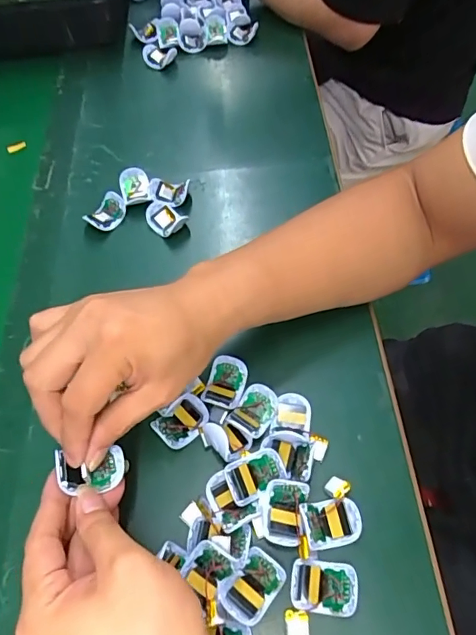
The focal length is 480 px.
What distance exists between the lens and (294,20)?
2.192 feet

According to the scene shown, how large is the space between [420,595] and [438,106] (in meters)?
0.822

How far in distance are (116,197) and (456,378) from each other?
43.3cm

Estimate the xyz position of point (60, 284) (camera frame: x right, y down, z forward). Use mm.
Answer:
(-169, -32, 456)

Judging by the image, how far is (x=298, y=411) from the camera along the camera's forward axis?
37.9 centimetres

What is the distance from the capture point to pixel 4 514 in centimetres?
35.5

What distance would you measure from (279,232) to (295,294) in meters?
0.061

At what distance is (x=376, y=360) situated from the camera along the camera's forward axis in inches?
16.18

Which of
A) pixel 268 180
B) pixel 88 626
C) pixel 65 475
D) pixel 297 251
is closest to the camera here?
pixel 88 626

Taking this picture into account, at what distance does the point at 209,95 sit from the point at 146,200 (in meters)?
0.206

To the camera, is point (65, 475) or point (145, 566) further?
point (65, 475)

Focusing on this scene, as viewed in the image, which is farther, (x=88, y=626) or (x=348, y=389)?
(x=348, y=389)

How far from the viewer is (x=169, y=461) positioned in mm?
391

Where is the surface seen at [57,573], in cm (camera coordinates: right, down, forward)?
(-9.4, 13.3, 24.8)

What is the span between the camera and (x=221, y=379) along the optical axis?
39.3cm

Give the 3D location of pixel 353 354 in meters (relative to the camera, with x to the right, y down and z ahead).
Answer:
(0.100, 0.032, 0.415)

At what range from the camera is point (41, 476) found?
0.367 metres

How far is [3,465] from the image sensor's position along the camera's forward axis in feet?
1.217

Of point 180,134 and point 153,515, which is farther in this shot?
point 180,134

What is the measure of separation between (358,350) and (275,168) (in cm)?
23.5

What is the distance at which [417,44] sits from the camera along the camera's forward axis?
71.1 cm

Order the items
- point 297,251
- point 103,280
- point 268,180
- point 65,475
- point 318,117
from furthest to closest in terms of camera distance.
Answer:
1. point 318,117
2. point 268,180
3. point 103,280
4. point 297,251
5. point 65,475

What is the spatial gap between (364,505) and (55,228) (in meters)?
0.394
